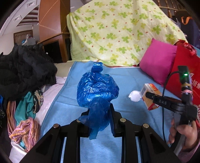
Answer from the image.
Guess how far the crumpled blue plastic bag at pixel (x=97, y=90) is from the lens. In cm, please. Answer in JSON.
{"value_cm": 9.9}

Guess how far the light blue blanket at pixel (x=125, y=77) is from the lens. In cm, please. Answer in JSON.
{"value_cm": 55.2}

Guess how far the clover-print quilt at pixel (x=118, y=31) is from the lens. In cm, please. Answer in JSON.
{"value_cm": 77.2}

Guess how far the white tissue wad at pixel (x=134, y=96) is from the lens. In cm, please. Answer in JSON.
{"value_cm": 33.1}

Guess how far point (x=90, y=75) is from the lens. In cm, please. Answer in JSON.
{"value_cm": 11.3}

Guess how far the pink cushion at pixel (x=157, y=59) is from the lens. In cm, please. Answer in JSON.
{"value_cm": 43.6}

